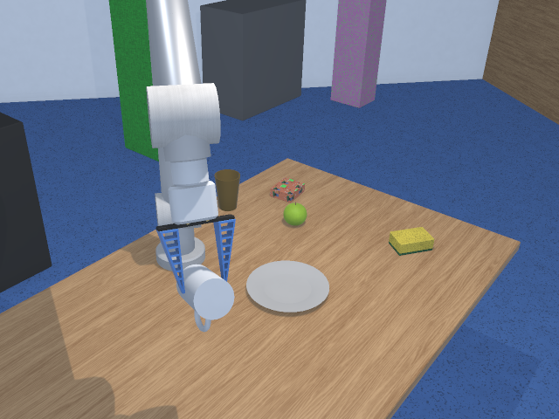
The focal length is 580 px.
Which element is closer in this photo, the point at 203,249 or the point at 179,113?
the point at 179,113

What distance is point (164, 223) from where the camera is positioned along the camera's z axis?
1456 mm

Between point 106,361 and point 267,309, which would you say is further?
point 267,309

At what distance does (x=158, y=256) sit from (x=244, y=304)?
27.6 cm

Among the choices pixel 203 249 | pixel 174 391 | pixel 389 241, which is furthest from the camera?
pixel 389 241

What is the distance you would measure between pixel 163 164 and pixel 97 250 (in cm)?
148.7

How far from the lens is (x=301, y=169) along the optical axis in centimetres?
206.0

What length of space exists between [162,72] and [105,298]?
0.677 meters

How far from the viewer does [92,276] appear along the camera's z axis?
1498 millimetres

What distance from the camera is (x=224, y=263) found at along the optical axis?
3.342 feet

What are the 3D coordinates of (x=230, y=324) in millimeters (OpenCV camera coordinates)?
(-115, 267, 1358)

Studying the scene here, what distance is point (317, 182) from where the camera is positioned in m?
1.978

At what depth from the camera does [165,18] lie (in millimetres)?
1026

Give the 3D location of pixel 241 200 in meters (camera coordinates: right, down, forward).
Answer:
(-0.121, -0.029, 1.859)

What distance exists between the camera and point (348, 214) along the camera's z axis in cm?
180.6

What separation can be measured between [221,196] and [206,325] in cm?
82.9

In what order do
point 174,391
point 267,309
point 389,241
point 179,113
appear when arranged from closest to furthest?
point 179,113 < point 174,391 < point 267,309 < point 389,241

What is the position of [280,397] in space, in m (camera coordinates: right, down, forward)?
(0.003, 0.379, 1.176)

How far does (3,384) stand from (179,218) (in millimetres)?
568

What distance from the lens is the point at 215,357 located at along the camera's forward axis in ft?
4.153

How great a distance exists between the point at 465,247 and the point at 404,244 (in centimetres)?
19.6

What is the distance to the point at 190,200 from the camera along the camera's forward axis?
0.959 m

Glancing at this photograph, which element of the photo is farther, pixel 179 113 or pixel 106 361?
pixel 106 361
